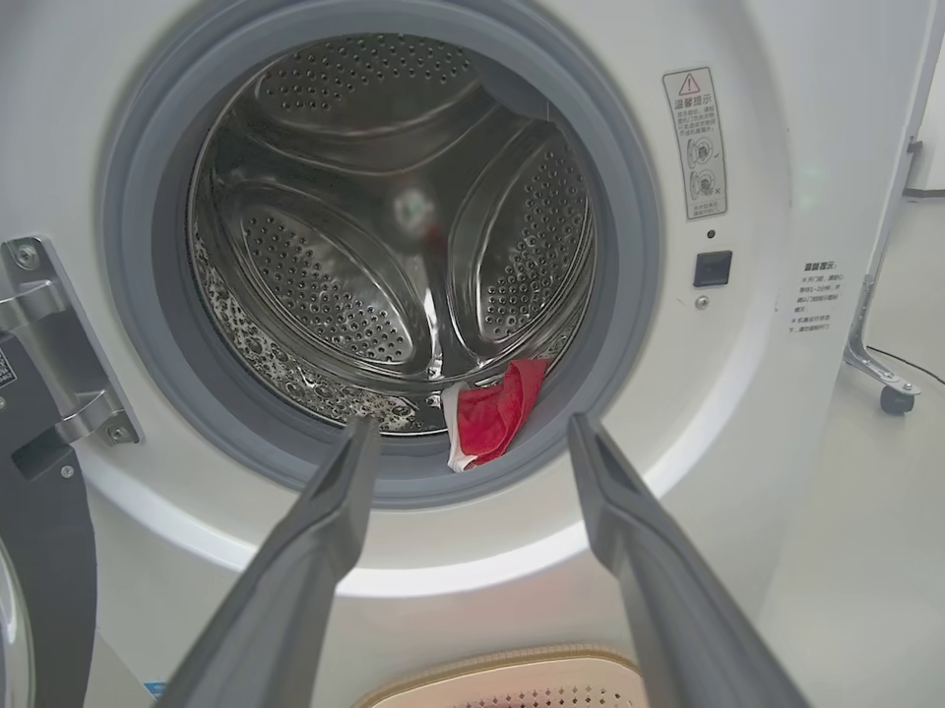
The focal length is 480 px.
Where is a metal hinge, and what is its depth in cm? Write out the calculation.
Pixel: (37, 316)
Opposite edges: (3, 243), (93, 434)
Size in the image = √((93 − 3)² + (434 − 243)²) = 211 px
Real size ≈ 11.8 cm
Depth = focal length × real size / size in the image = 480 × 11.8 / 211 = 26.8 cm
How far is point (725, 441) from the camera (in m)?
0.310
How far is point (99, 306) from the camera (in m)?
0.274
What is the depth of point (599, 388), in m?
0.300
